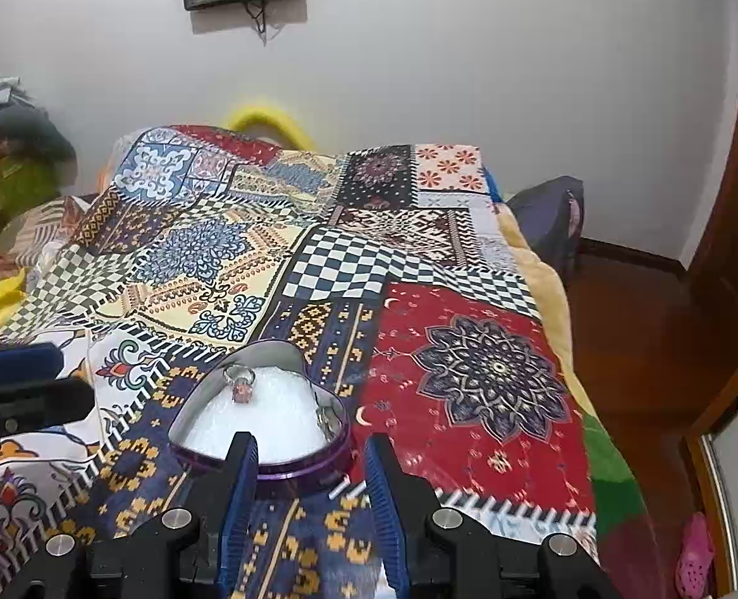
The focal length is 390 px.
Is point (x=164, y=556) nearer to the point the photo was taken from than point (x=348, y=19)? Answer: Yes.
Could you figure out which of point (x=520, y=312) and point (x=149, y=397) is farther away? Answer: point (x=520, y=312)
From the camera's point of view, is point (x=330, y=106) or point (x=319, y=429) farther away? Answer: point (x=330, y=106)
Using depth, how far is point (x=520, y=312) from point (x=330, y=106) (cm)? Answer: 121.3
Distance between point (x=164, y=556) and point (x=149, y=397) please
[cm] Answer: 22.7
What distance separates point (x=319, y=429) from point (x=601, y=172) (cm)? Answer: 168.7
